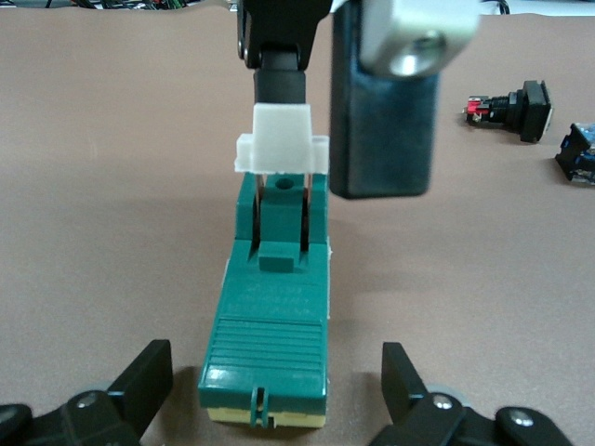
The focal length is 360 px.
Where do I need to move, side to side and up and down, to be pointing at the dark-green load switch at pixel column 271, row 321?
Left: 0 mm / up: 29 mm
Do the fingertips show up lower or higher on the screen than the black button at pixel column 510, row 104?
Lower
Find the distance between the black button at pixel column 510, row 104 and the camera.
Approx. 299 mm
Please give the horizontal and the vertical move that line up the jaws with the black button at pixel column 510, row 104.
Right: 186 mm / up: 153 mm
